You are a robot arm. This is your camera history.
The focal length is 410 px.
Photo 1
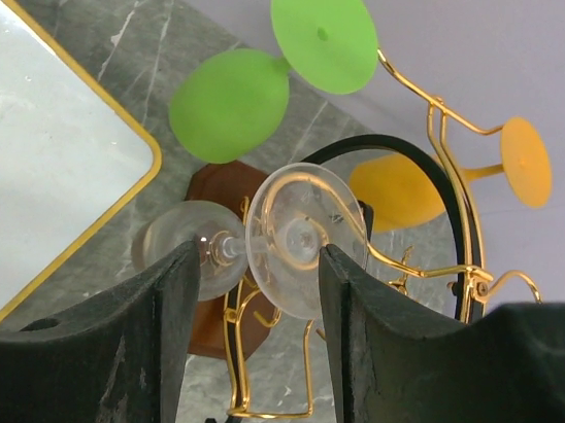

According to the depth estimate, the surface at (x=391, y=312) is 8.3 centimeters from the camera.
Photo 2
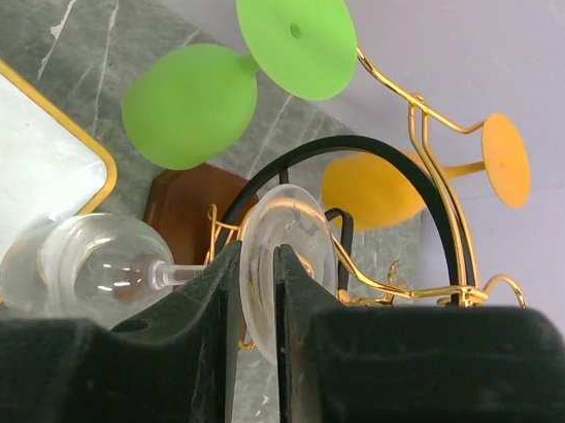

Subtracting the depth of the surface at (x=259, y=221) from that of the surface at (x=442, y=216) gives 8.2 centimeters.
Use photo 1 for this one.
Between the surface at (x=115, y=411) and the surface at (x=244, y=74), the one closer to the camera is the surface at (x=115, y=411).
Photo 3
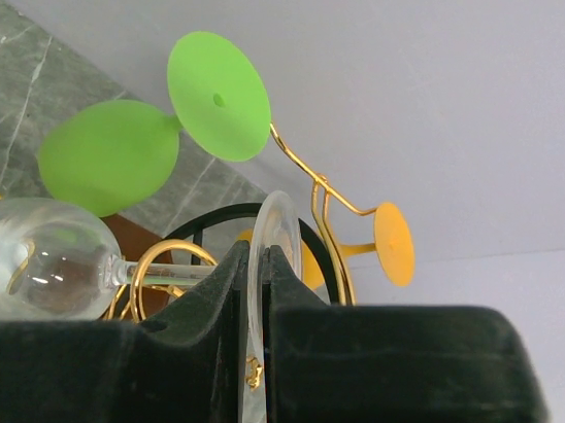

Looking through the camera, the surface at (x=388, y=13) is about 33.7 centimeters away.
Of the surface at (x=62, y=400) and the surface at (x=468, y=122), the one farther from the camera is the surface at (x=468, y=122).
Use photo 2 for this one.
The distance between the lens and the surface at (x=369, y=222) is 39.2 centimeters.
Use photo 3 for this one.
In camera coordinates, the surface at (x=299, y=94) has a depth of 44.3 centimeters.
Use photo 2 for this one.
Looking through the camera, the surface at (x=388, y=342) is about 3.3 centimeters away.
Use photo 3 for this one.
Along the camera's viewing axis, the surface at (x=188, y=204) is 52.2 centimeters out.
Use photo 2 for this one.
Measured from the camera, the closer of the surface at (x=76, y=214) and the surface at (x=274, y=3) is the surface at (x=274, y=3).
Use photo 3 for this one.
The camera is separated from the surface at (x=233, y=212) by 35.2 centimeters.
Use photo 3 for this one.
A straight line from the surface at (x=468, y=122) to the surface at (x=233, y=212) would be 27.1 centimeters long.
